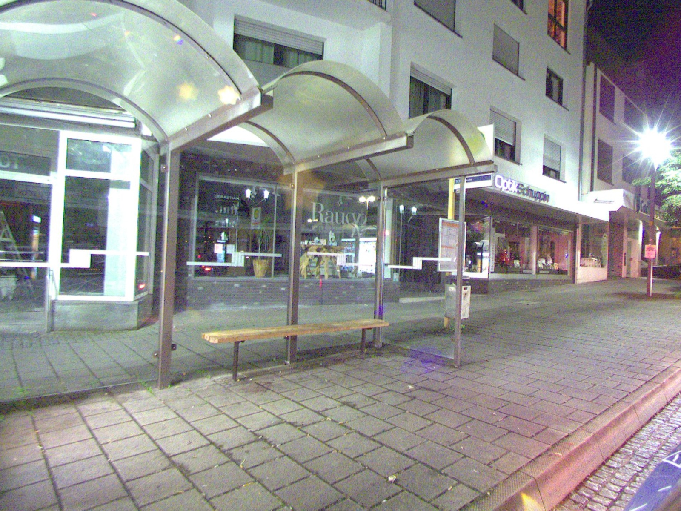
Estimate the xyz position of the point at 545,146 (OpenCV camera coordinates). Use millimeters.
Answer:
(8154, -4161, 16806)

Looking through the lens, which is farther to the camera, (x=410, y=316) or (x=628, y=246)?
(x=628, y=246)

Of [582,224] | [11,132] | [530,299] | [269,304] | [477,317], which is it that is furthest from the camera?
[582,224]

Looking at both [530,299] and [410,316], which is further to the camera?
[530,299]

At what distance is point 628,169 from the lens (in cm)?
2254

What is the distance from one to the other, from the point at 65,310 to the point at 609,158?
2261 cm

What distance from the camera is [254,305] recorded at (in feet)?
30.4

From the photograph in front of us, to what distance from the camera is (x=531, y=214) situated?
618 inches

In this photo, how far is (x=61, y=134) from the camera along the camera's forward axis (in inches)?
257

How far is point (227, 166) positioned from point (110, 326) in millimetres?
3952

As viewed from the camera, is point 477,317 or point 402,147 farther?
point 477,317

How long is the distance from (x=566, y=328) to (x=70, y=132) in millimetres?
8846

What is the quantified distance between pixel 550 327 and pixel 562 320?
94 cm

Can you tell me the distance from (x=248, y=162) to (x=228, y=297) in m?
2.83

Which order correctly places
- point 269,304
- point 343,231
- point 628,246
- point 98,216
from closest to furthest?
point 98,216
point 269,304
point 343,231
point 628,246

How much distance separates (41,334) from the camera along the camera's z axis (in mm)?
6058

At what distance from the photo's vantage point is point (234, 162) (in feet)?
29.8

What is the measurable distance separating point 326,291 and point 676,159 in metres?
14.3

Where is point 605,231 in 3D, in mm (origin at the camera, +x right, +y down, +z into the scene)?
(13476, -1174, 21639)

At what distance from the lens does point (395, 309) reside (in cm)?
958

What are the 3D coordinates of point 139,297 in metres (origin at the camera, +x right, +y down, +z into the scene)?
(-3.45, 0.70, 7.22)

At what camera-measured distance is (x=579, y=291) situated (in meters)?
14.7

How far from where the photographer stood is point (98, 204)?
3728 millimetres
